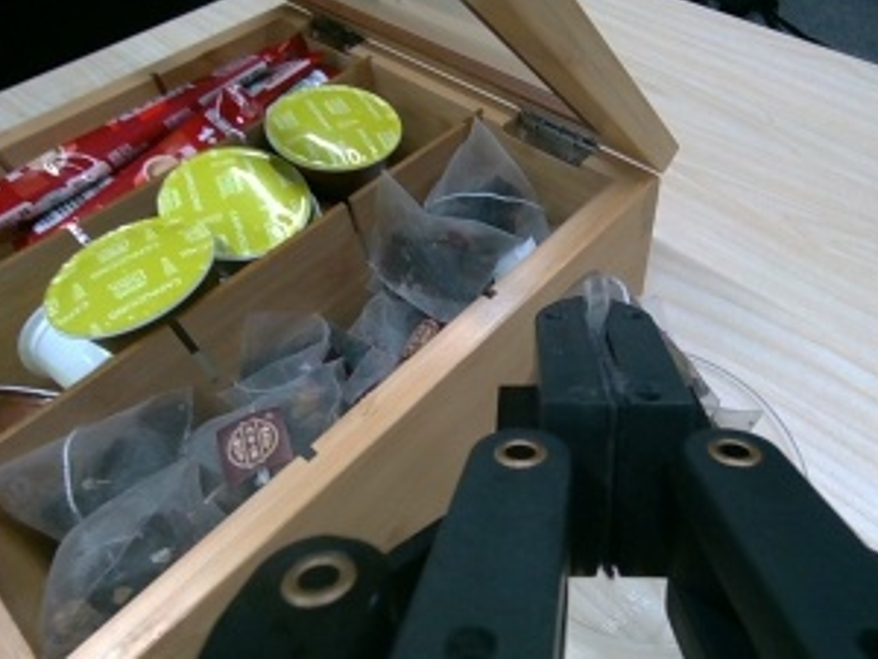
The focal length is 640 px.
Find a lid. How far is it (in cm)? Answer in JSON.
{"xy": [417, 1], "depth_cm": 23.9}
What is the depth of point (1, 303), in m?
0.217
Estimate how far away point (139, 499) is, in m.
0.161
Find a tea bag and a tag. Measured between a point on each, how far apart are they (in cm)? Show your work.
Tea bag: at (68, 475), depth ≈ 17.2 cm
Tag: at (256, 446), depth ≈ 18.3 cm
Offset across the image ≈ 4.7 cm
Depth offset = 18.3 - 17.2 = 1.1 cm
Distance = sqrt(offset across the image^2 + depth offset^2) = sqrt(4.7^2 + 1.1^2) = 4.8 cm
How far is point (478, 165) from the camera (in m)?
0.238
